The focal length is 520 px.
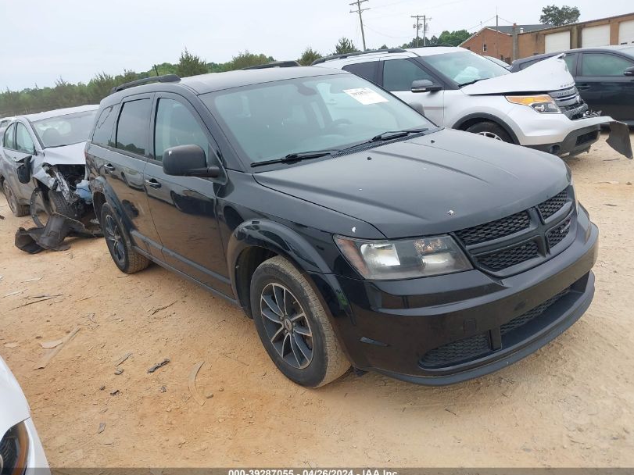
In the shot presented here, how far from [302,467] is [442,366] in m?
0.84

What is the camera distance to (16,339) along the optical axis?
444 cm

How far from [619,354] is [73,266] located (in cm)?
562

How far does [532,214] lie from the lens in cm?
262

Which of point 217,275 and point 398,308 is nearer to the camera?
point 398,308

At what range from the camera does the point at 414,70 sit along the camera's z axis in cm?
745

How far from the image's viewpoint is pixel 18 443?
75.8 inches

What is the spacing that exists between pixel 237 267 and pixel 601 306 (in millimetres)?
2434

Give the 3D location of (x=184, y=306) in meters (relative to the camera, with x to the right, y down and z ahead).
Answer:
(-1.15, 0.60, 4.55)

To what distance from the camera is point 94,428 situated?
3090 millimetres

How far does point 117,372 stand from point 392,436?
6.69 ft

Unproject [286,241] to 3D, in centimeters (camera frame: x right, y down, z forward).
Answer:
(-16, 2, 274)

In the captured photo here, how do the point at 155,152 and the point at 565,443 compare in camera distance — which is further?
the point at 155,152

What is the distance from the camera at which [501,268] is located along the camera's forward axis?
98.6 inches

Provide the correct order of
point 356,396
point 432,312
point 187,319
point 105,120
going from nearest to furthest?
point 432,312 → point 356,396 → point 187,319 → point 105,120

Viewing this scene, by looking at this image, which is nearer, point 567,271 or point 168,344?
point 567,271

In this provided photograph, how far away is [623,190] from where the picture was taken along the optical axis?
6034 mm

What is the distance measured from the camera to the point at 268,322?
3.17 metres

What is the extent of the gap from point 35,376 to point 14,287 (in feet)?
7.90

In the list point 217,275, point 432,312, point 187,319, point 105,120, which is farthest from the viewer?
point 105,120

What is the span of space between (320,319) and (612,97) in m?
8.36

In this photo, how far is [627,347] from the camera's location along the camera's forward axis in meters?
3.05

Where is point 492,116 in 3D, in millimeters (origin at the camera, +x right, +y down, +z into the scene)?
(2205, -1521, 6580)
